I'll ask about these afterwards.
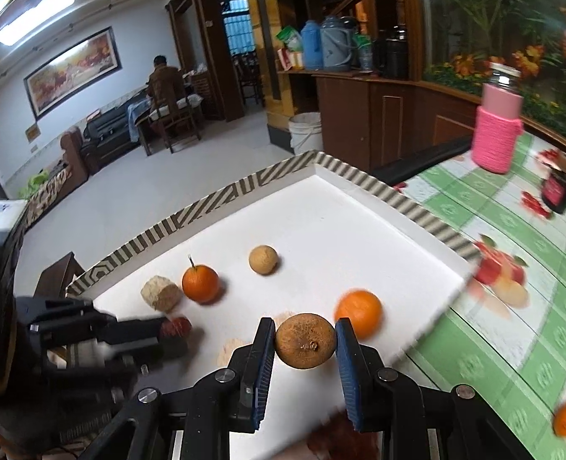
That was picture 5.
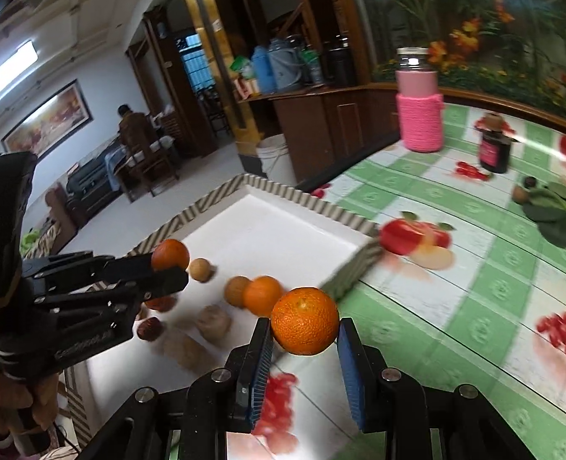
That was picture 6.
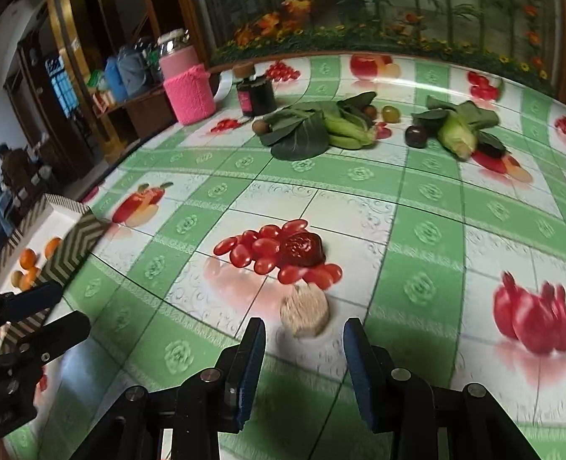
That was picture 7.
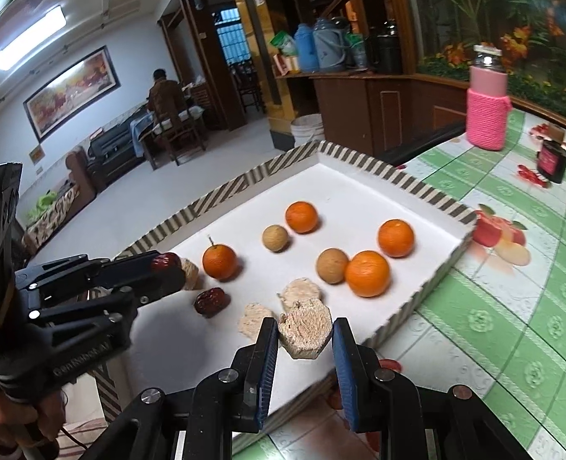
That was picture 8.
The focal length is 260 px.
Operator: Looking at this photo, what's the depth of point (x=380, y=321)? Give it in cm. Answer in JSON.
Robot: {"answer_cm": 16.5}
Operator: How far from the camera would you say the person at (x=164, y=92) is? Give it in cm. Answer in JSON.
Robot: {"answer_cm": 242.1}
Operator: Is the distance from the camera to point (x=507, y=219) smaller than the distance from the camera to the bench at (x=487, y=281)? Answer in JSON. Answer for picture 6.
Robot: {"answer": false}
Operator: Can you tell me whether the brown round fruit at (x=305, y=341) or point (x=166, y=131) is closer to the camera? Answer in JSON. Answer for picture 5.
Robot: {"answer": "brown round fruit at (x=305, y=341)"}
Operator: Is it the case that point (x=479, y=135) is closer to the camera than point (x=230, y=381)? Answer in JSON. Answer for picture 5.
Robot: {"answer": false}
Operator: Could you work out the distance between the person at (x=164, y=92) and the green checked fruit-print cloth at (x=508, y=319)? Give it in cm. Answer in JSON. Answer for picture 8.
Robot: {"answer_cm": 320.2}
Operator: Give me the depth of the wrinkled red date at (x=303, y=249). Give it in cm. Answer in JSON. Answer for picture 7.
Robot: {"answer_cm": 16.0}
